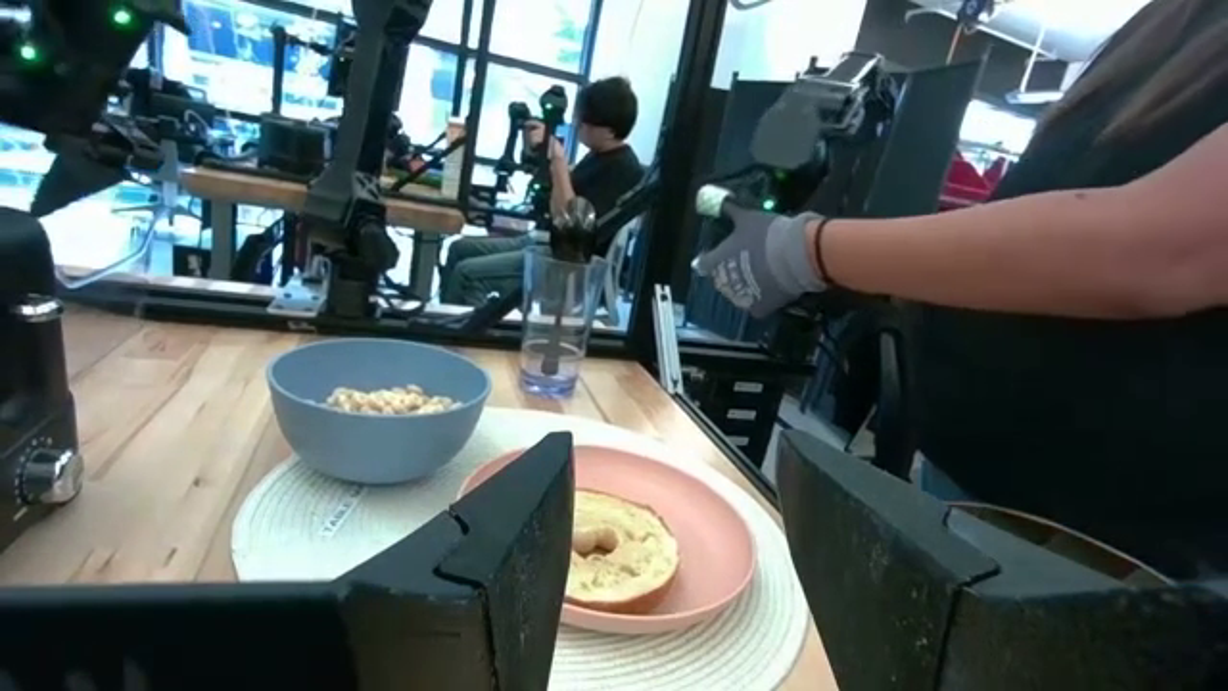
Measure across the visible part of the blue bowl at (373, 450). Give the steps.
Actual size ≈ 12.8 cm
Edges: (275, 410), (480, 410)
Apparent size = 480 − 275 = 205 px
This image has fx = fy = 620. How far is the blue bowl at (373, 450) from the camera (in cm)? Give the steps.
Depth = focal length × actual size / apparent size = 620 × 12.8 / 205 = 38.7 cm
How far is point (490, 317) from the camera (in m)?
0.775
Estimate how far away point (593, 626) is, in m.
0.316
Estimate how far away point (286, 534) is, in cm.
36.3
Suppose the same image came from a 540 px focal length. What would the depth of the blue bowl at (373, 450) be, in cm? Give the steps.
Depth = focal length × actual size / apparent size = 540 × 12.8 / 205 = 33.7 cm
